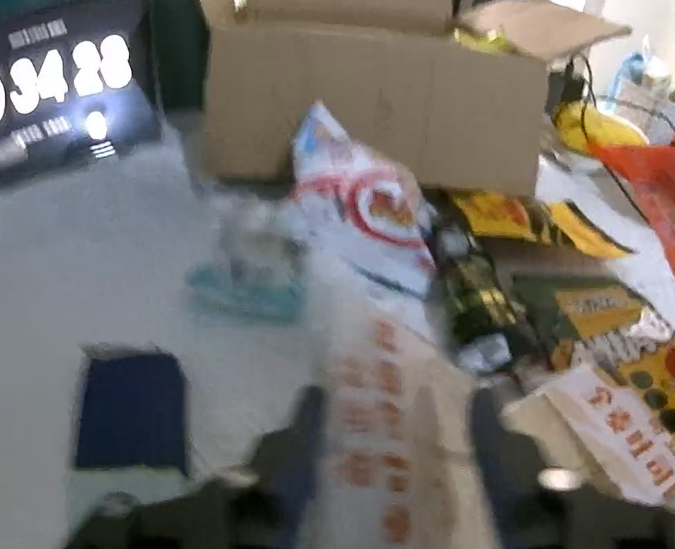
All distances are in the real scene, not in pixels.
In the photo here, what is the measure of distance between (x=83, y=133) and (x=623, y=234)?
1.705ft

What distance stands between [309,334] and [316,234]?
54mm

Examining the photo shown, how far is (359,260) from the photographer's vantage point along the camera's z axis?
22.2 cm

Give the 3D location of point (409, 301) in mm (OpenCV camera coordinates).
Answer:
(42, 16, 244)

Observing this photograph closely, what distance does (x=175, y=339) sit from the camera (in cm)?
20.9

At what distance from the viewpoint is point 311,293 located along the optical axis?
0.231m

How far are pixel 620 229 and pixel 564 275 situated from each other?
6.14 inches

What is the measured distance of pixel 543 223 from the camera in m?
0.273

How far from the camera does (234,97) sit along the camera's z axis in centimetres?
25.9

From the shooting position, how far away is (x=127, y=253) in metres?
0.256

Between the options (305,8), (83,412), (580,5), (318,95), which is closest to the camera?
(83,412)

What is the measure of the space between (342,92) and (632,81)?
44.0 centimetres

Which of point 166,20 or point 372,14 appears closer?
point 166,20

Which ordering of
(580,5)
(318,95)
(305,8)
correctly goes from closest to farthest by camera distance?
(318,95), (305,8), (580,5)

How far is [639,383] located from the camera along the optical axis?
17.8 centimetres

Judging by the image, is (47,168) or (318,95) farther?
(47,168)

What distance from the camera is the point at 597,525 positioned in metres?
0.054

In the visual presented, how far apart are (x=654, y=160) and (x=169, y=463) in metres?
0.257

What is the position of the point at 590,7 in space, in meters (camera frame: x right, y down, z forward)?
(1.248, -1.430, 1.570)

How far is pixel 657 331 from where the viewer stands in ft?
0.667

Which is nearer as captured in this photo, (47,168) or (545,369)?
(545,369)

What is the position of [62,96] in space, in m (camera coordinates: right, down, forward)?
(-0.265, -0.168, 0.309)

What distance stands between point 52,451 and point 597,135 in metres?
0.538
